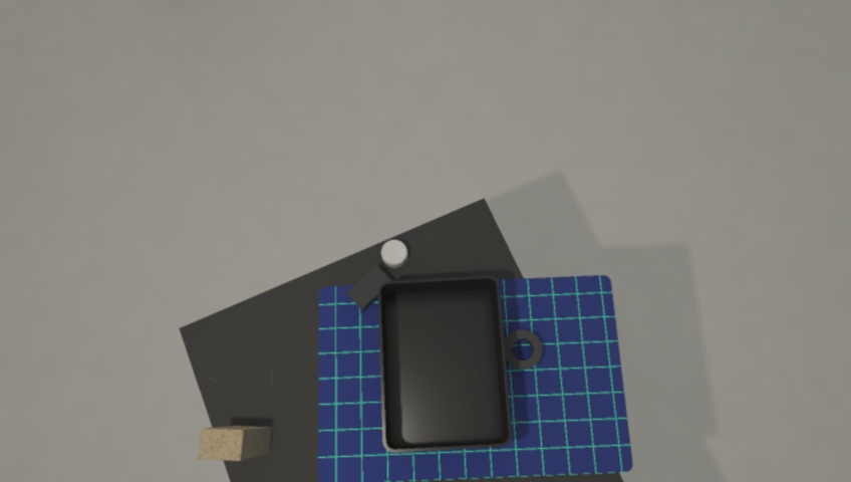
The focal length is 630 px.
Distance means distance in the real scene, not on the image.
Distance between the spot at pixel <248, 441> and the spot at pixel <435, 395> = 26.6 centimetres
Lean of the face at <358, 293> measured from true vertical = 90 degrees
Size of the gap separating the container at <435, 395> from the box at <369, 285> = 0.5 centimetres
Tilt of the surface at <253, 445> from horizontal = 90 degrees
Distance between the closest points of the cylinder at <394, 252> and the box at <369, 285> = 1.3 centimetres
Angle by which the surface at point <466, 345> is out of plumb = 90 degrees
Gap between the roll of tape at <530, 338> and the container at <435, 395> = 0.6 centimetres
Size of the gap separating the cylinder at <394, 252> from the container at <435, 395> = 3.8 centimetres
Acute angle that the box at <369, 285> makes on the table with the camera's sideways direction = 44 degrees
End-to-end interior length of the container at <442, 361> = 21.8 centimetres
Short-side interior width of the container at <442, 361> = 16.0 centimetres
